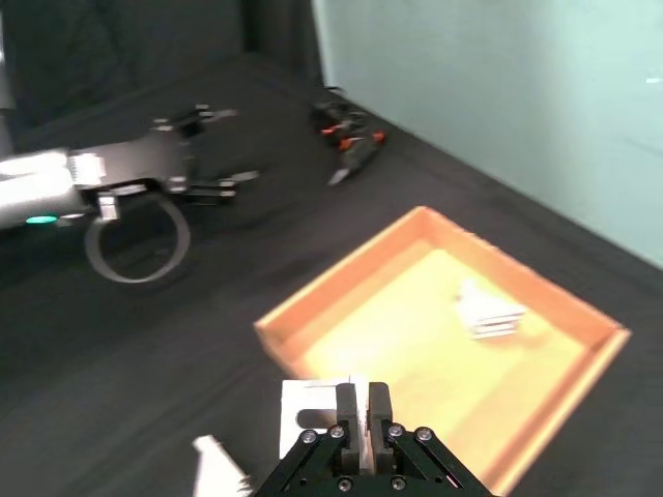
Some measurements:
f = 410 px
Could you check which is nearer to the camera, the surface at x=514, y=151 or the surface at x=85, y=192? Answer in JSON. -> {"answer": "surface at x=85, y=192"}
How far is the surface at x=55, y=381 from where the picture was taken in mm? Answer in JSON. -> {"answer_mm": 348}
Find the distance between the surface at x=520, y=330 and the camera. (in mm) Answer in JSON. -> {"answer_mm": 353}
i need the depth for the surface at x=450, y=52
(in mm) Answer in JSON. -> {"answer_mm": 782}
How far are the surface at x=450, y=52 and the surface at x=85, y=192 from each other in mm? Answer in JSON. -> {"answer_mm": 703}
